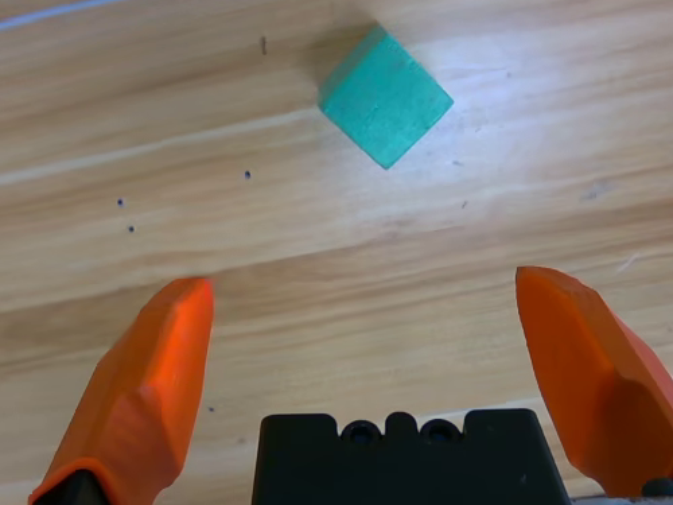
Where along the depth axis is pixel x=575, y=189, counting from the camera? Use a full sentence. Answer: The estimated depth of pixel x=575, y=189 from the camera is 28.1 centimeters.
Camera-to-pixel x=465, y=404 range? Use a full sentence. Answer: The camera is separated from pixel x=465, y=404 by 35.4 centimeters.
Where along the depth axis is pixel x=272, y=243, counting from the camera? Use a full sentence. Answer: From where the picture was taken, pixel x=272, y=243 is about 29.2 centimeters away.
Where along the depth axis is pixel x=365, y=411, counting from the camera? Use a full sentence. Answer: Pixel x=365, y=411 sits 35.5 centimeters from the camera.
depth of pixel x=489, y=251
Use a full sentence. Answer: The depth of pixel x=489, y=251 is 29.8 centimeters.
